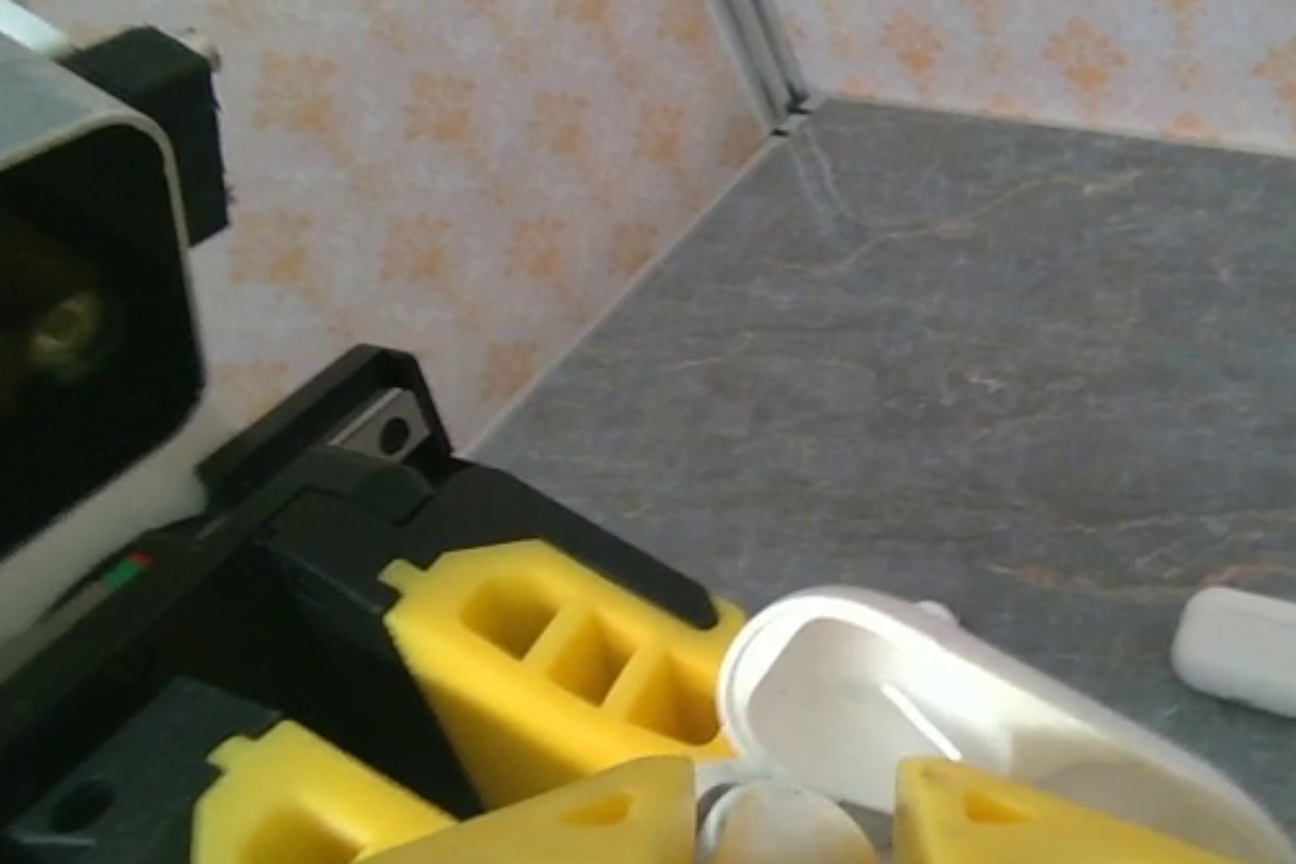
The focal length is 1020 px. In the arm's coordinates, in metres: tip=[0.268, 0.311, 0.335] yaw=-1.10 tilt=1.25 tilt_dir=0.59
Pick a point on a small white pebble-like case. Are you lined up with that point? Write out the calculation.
Small white pebble-like case: pixel (1266, 651)
Going straight down, the gripper lands at: (797, 803)
Offset right in the picture ~ 0.083 m
Offset up in the picture ~ 0.169 m
Picture right, in the arm's axes = (cos(yaw), sin(yaw)) = (cos(-1.10), sin(-1.10)) = (0.454, -0.891)
Picture up, in the arm's axes = (-sin(yaw), cos(yaw)) = (0.891, 0.454)
Move = offset right * picture right + offset up * picture up = 0.083 * (0.454, -0.891) + 0.169 * (0.891, 0.454) = (0.188, 0.003) m
New position = tip + move = (0.268, 0.311) + (0.188, 0.003) = (0.456, 0.314) m
Distance to move = sqrt(0.188**2 + 0.003**2) = 0.188 m
Lined up (within 0.02 m)? 0.188 >= 0.02, so no
